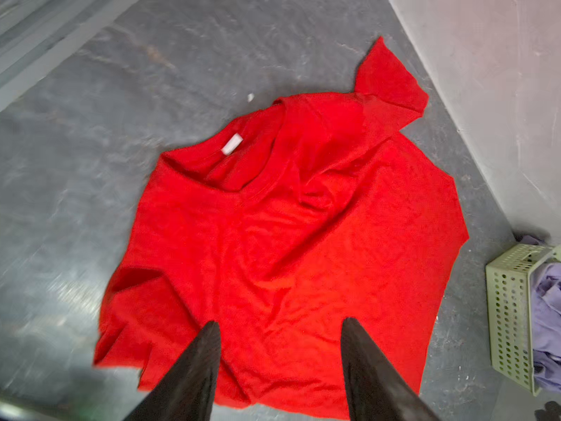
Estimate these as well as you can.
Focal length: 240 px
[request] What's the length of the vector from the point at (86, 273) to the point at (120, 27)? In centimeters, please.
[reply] I'd say 24.1 centimeters.
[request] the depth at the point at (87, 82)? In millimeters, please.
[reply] 234 millimeters from the camera.
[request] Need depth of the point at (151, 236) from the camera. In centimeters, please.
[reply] Somewhere near 26.4 centimeters.
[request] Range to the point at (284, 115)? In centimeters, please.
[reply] About 32.1 centimeters.
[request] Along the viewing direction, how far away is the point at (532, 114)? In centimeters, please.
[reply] Roughly 45.7 centimeters from the viewpoint.
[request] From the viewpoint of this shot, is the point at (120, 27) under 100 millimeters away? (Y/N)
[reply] N
